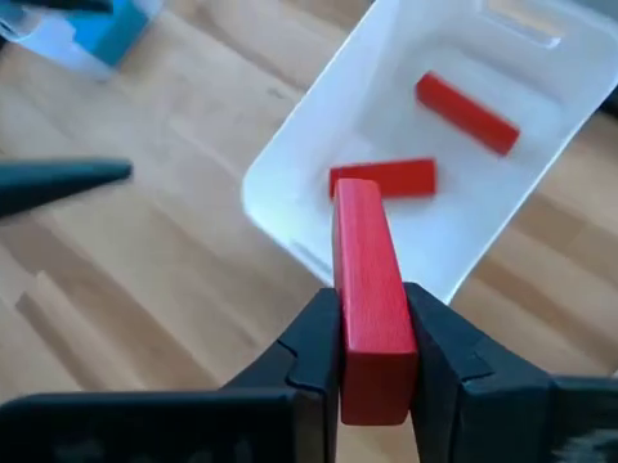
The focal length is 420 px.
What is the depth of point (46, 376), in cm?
36.4
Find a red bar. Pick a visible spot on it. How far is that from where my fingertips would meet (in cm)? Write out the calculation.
Where the fingertips would meet: at (367, 304), depth ≈ 10.9 cm
Red bar: at (367, 290), depth ≈ 9.5 cm
Ahead = object depth - fingertip depth = 9.5 - 10.9 = -1.4 cm
Right of the fingertips ≈ -0.1 cm
Down from the fingertips ≈ -0.6 cm
Straight-line distance = √(ahead² + right² + down²) = √((-1.4)² + (-0.1)² + (-0.6)²) = 1.5 cm
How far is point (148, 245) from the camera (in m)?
0.36
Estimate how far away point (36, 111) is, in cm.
42.4
